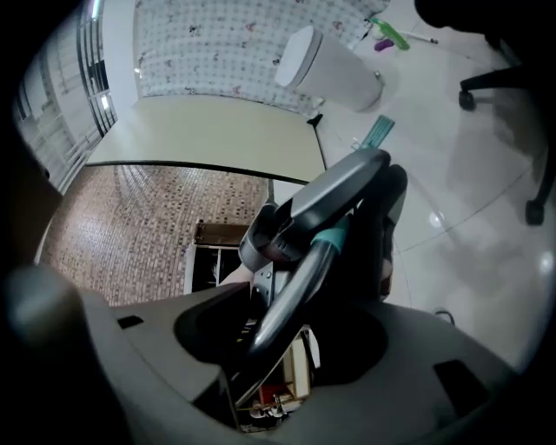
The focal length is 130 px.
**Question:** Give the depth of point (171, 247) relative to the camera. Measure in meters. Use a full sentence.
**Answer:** Relative to the camera, point (171, 247) sits at a depth of 1.474 m.

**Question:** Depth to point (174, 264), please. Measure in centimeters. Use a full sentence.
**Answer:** Point (174, 264) has a depth from the camera of 139.5 cm.

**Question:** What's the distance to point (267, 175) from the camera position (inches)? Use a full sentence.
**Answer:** Measured from the camera, point (267, 175) is 28.4 in away.

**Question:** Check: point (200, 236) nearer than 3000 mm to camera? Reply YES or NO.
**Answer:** YES

